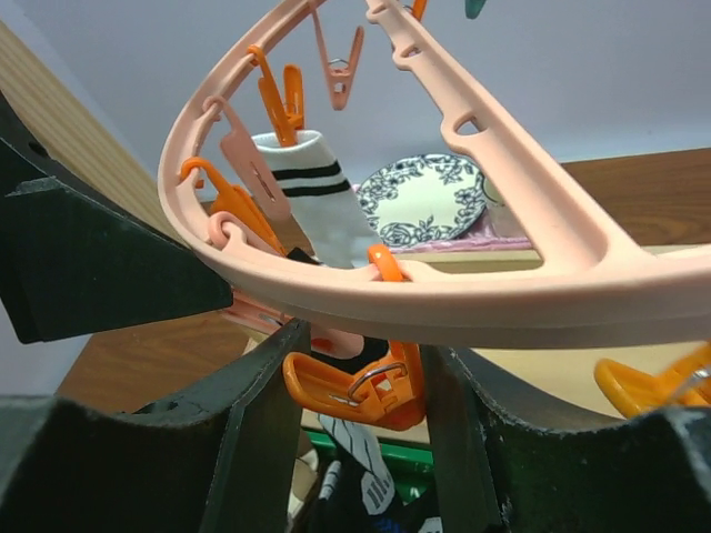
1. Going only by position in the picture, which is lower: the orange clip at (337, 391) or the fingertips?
The orange clip at (337, 391).
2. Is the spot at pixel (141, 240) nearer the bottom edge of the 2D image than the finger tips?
No.
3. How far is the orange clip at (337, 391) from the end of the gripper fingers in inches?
1.3 inches.
